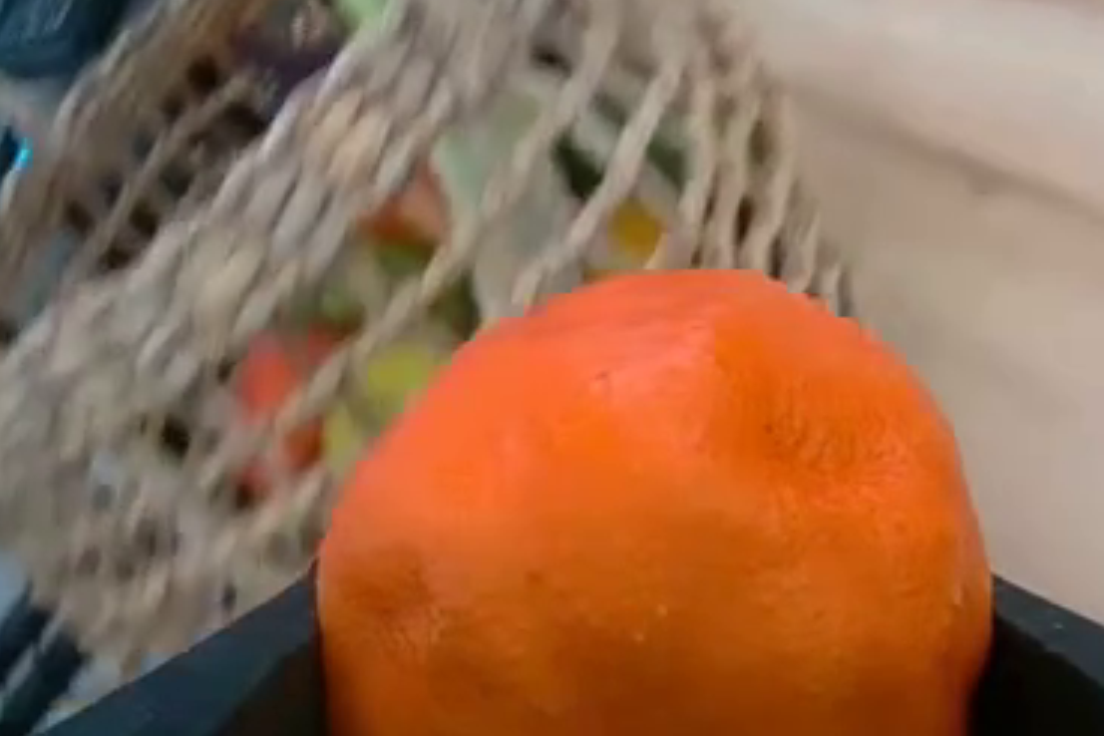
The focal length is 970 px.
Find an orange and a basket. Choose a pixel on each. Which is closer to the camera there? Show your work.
Orange: at (653, 575), depth ≈ 7.5 cm
Basket: at (620, 79), depth ≈ 25.4 cm
Depths: 7.5 < 25.4
Closer to the camera: orange
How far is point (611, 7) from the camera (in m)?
0.26
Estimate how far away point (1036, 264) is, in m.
0.35
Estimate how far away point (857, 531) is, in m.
0.08
